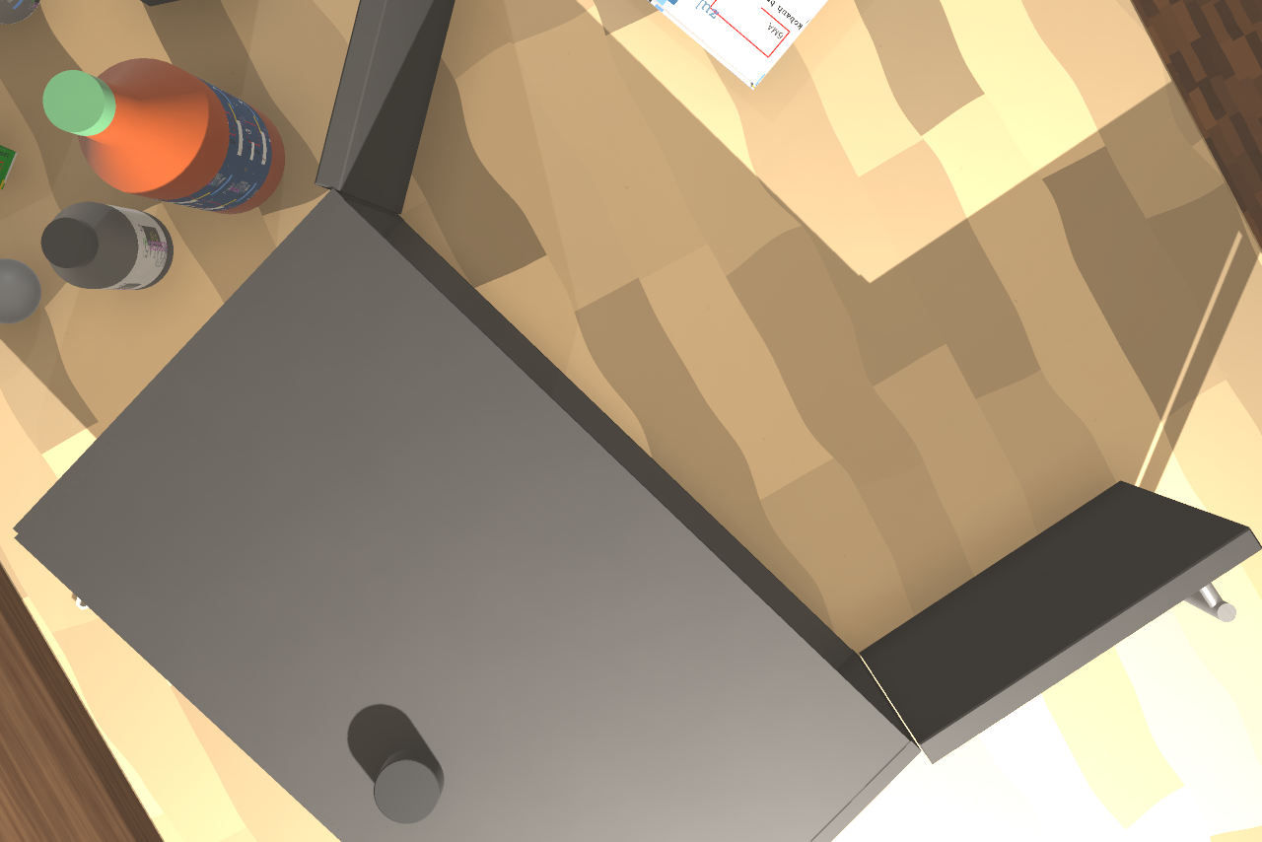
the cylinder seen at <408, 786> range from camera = 85.2 cm
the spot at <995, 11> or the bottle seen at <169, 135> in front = The bottle seen at <169, 135>
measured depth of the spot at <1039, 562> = 103.6 cm
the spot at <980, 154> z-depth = 107.9 cm
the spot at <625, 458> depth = 108.6 cm
